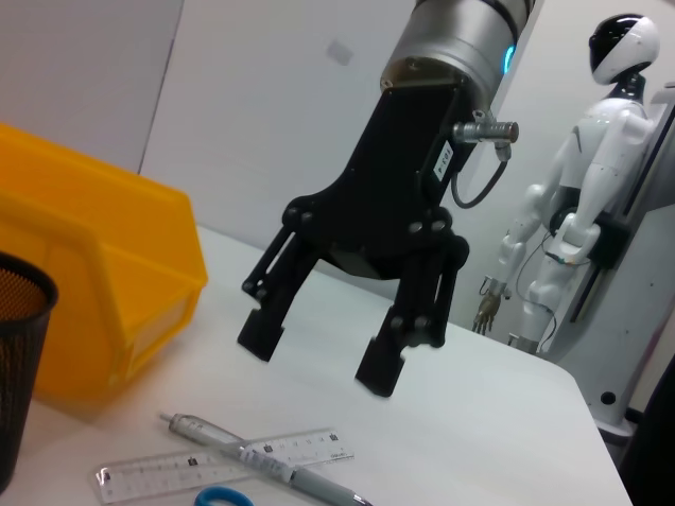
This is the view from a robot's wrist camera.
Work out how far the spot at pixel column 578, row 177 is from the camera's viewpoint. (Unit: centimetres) 195.3
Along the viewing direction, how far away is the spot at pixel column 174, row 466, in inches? 14.8
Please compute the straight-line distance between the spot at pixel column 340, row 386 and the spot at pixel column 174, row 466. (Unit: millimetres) 197
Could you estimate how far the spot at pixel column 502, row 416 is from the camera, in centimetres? 60.4
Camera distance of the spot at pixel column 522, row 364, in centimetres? 75.5
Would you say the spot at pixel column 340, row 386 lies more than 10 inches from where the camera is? Yep.
